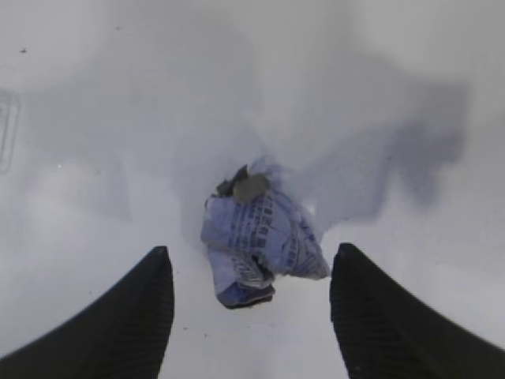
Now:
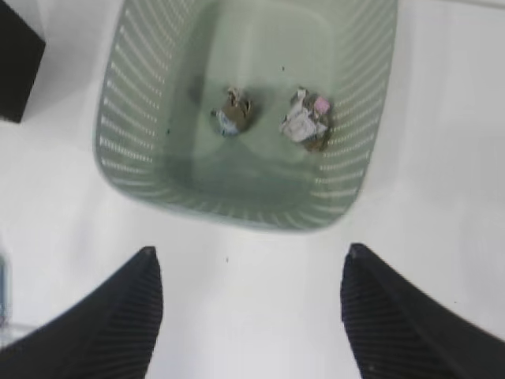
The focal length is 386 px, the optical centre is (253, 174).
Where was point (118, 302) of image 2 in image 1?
on the gripper
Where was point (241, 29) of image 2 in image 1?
out of view
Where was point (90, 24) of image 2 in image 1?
out of view
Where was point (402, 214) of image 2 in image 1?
out of view
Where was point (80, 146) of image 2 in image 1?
out of view
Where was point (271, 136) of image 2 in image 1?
out of view
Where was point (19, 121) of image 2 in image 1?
out of view
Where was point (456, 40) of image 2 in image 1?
out of view
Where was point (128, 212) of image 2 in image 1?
out of view
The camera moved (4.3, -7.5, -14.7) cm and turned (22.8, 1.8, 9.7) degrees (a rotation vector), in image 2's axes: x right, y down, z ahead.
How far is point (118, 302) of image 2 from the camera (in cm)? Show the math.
In image 1: it moves with the camera, so can't triangulate
Estimated depth: about 8.5 cm
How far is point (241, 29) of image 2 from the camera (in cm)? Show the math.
In image 1: out of view, so can't triangulate
Estimated depth: about 31.4 cm
